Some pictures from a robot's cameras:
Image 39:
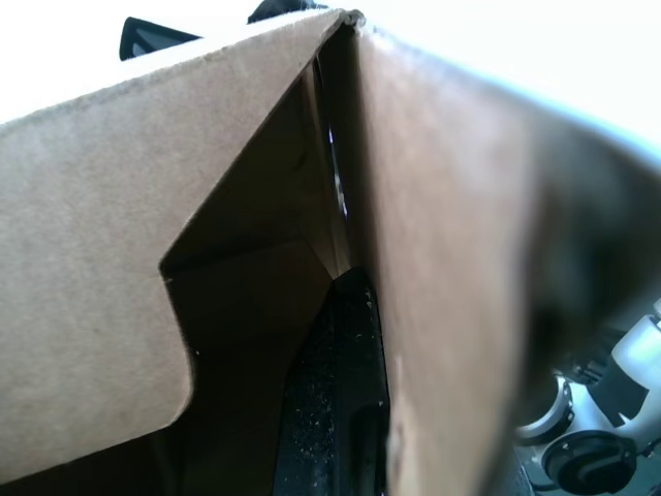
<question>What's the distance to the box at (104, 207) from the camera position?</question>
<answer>0.051 m</answer>
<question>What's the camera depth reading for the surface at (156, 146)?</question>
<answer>0.051 m</answer>
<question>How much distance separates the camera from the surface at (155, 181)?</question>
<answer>0.052 m</answer>
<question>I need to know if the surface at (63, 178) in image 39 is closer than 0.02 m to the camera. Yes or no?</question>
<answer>no</answer>
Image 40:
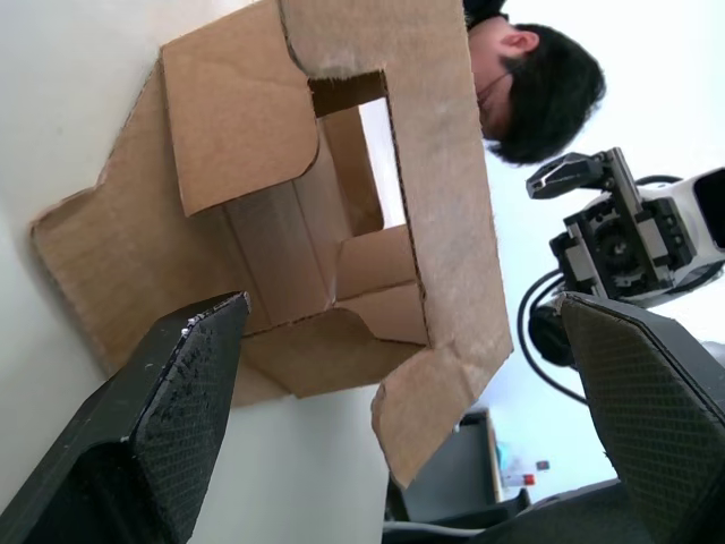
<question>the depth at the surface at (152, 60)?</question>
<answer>0.119 m</answer>
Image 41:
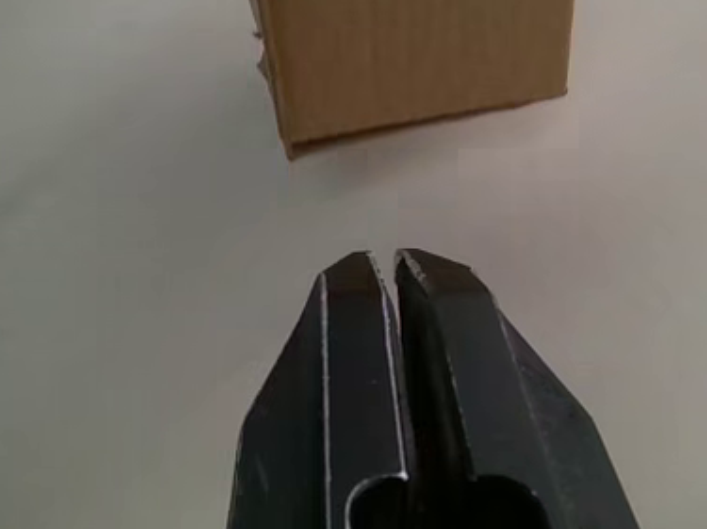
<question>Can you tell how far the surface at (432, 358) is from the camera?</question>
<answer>0.072 m</answer>
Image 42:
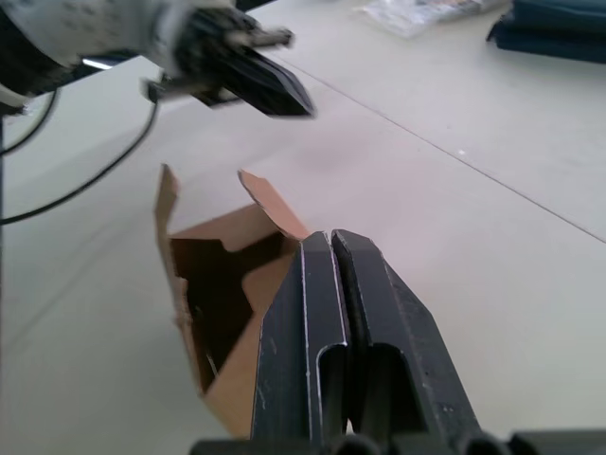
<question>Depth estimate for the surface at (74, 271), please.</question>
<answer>0.317 m</answer>
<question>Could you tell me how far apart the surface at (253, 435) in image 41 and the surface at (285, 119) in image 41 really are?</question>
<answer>0.114 m</answer>
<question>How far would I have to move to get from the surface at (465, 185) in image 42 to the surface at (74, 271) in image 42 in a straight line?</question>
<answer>0.346 m</answer>
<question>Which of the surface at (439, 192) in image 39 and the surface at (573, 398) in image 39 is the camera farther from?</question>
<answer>the surface at (573, 398) in image 39</answer>
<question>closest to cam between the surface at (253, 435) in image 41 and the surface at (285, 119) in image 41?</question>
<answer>the surface at (253, 435) in image 41</answer>
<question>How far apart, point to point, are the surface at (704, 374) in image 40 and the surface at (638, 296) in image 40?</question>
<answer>0.208 m</answer>
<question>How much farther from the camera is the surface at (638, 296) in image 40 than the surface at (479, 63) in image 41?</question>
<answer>0.076 m</answer>
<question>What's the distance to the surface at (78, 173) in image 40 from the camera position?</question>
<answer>0.091 m</answer>
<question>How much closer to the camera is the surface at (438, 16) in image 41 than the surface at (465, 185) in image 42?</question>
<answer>0.157 m</answer>
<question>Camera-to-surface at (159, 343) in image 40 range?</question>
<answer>0.067 m</answer>
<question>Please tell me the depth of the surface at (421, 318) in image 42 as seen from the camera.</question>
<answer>0.067 m</answer>
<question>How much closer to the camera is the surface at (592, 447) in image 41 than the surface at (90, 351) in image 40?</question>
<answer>0.020 m</answer>
